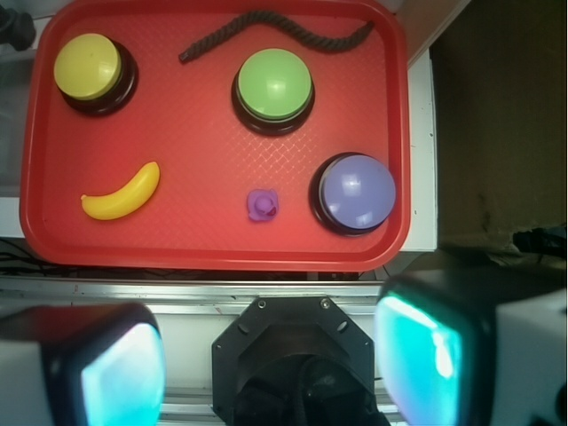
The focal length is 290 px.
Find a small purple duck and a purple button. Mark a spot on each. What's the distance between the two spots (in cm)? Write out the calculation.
Small purple duck: at (262, 205), depth ≈ 28.4 cm
Purple button: at (357, 192), depth ≈ 27.8 cm
Gap across the image ≈ 9.1 cm
Depth gap = 28.4 - 27.8 = 0.6 cm
Straight-line distance = sqrt(gap across the image^2 + depth gap^2) = sqrt(9.1^2 + 0.6^2) = 9.1 cm
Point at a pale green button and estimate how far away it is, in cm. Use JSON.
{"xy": [275, 88], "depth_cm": 27.9}
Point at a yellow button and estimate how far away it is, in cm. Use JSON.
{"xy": [90, 68], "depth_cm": 27.4}
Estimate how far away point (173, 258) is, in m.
0.290
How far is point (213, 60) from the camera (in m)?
0.315
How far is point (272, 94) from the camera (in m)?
0.280
